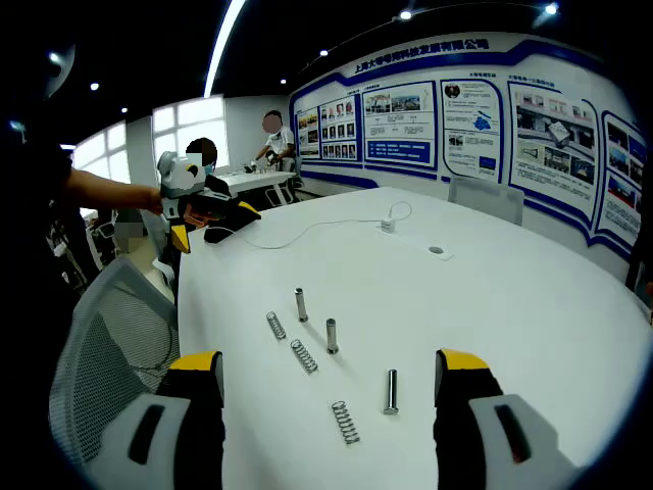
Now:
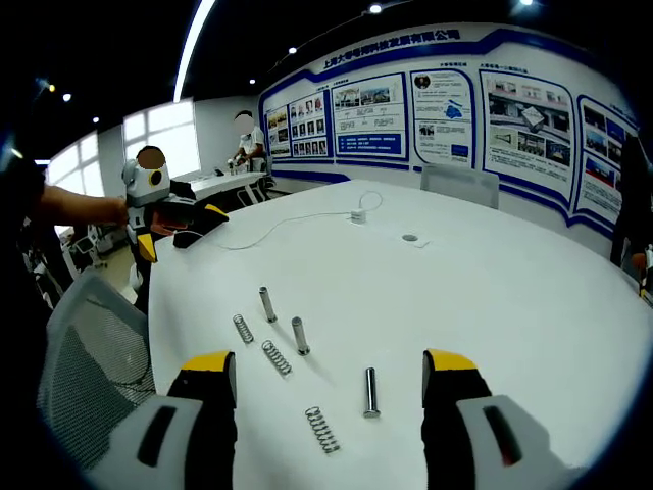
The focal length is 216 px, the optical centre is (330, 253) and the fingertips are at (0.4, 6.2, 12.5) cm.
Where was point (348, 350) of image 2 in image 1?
[372, 351]
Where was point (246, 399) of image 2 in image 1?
[273, 392]
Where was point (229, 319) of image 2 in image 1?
[262, 315]
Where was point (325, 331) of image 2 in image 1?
[355, 332]
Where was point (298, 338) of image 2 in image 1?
[330, 338]
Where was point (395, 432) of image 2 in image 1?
[411, 428]
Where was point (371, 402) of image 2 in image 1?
[391, 400]
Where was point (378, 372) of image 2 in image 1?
[399, 373]
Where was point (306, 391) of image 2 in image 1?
[332, 387]
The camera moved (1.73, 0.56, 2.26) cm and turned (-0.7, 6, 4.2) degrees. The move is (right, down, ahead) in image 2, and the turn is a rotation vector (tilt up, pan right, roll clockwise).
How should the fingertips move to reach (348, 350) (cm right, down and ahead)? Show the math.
Match in image 1: (372, 351)
Lens distortion: small
With the camera's turn undone = (372, 351) rotated by (0.7, -6, -4.2) degrees = (356, 344)
Parallax in x = 356 - 348 = 8 px, too small to triangulate
Estimated depth ≈ 24.9 cm
Right of the camera ≈ 2.3 cm
Down from the camera ≈ 12.1 cm
From the fingertips = (right, down, depth) - fingertips = (2.3, 12.1, 24.9) - (0.4, 6.2, 12.5) = (1.9, 5.9, 12.4) cm
Between the fingers? no
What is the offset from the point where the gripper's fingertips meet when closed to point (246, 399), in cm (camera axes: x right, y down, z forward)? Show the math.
Match in image 1: (273, 392)
Lens distortion: too large to triangulate
Estimated depth ≈ 18.6 cm
Right of the camera ≈ -9.3 cm
Down from the camera ≈ 16.3 cm
From the fingertips = (right, down, depth) - fingertips = (-9.3, 16.3, 18.6) - (0.4, 6.2, 12.5) = (-9.7, 10.1, 6.1) cm
Between the fingers? no
